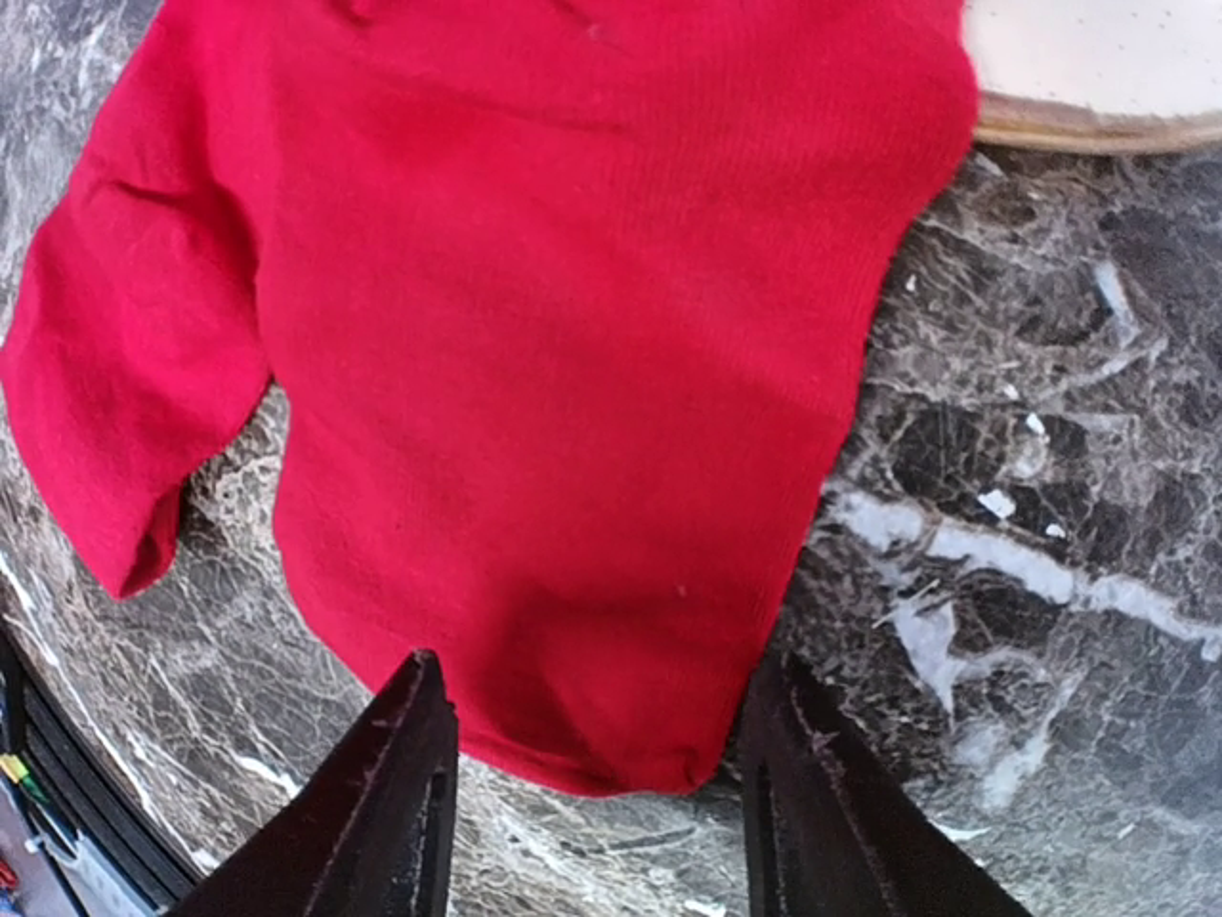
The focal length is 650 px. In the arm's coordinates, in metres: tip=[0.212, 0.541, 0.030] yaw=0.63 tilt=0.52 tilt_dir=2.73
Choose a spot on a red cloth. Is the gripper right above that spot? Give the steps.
Red cloth: at (548, 258)
Spot straight below the gripper: (625, 652)
Error right in the image: about -0.007 m
Error up in the image: about 0.053 m
Image right, in the arm's axes = (cos(yaw), sin(yaw)) = (cos(0.63), sin(0.63)) = (0.808, 0.589)
Image up, in the arm's axes = (-sin(yaw), cos(yaw)) = (-0.589, 0.808)
Move = error right * image right + error up * image up = -0.007 * (0.808, 0.589) + 0.053 * (-0.589, 0.808) = (-0.037, 0.039) m
Goal = tip + move = (0.212, 0.541) + (-0.037, 0.039) = (0.175, 0.580) m
Distance to move = sqrt((-0.037)^2 + 0.039^2) = 0.054 m
Lined up (within 0.02 m)? 0.054 >= 0.02, so no
